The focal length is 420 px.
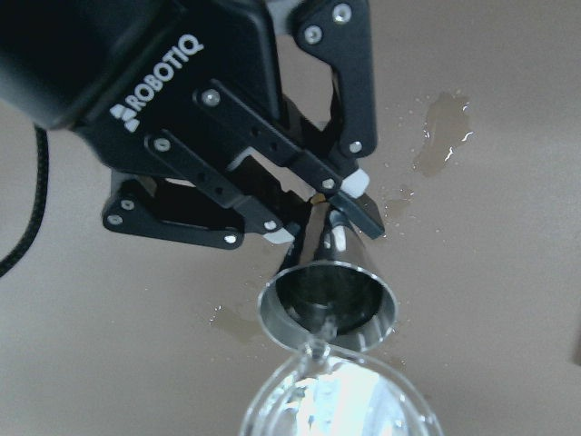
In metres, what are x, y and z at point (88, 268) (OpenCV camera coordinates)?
(-0.200, 0.051, 0.414)

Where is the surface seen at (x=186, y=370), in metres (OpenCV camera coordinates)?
(-0.110, 0.161, 0.440)

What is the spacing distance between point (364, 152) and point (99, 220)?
31.0 cm

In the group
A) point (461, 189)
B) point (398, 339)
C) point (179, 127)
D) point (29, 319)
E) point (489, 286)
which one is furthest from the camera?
point (29, 319)

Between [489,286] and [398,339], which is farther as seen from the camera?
[398,339]

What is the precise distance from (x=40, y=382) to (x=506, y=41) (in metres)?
0.58

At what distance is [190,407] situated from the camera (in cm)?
46.0

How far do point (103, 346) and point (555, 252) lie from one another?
439mm

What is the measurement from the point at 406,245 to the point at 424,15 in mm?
171

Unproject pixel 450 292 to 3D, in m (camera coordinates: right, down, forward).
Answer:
(0.133, 0.063, 0.352)

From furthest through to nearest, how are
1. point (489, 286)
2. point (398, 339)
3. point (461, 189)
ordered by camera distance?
point (398, 339) → point (489, 286) → point (461, 189)

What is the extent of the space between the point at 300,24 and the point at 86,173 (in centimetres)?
30.9

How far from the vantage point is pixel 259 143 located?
15.1 centimetres

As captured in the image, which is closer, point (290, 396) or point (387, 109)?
point (290, 396)

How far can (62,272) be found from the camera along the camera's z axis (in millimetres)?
422

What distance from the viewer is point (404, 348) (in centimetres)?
38.1

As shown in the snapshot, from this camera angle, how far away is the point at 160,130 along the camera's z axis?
14.7cm

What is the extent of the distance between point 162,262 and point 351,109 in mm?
296

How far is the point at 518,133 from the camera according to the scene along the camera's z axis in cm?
29.7

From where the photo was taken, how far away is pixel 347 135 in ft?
0.51

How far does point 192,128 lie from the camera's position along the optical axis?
15.0 cm

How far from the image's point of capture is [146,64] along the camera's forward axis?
133mm

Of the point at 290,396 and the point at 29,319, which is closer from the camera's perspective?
the point at 290,396
